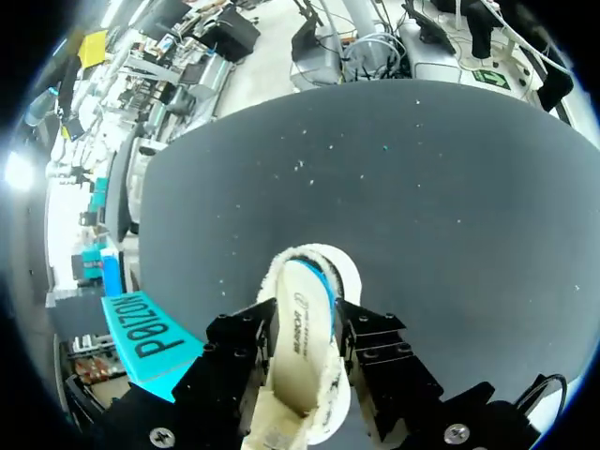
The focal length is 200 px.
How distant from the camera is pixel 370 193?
0.544ft

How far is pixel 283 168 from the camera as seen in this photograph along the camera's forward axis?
0.207 meters

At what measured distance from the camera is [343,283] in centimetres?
14.0

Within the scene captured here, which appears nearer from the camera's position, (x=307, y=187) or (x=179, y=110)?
(x=307, y=187)

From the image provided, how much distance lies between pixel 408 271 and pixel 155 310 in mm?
518

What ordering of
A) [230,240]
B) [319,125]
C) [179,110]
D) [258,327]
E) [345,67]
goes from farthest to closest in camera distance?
[179,110]
[345,67]
[230,240]
[319,125]
[258,327]

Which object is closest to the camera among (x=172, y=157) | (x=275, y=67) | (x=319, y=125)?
(x=319, y=125)

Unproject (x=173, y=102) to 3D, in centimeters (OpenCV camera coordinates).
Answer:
(-131.2, -127.1, 133.1)

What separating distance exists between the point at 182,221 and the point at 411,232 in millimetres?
343

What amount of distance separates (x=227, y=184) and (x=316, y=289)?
0.192 metres

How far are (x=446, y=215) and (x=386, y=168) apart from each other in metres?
0.067

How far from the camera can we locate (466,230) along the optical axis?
0.127 m

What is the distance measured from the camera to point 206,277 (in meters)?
0.266

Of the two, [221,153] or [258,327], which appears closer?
[258,327]

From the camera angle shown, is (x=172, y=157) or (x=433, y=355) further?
(x=172, y=157)

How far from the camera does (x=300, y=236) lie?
0.196 metres

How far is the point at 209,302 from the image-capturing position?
10.45 inches

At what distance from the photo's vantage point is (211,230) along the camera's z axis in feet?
0.855

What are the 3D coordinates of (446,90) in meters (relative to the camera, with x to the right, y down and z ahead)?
(0.144, -0.143, 0.125)

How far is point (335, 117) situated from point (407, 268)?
0.162m

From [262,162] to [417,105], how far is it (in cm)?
18.4

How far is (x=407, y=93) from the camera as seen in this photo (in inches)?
5.72

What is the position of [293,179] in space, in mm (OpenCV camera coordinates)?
(-12, -53, 201)
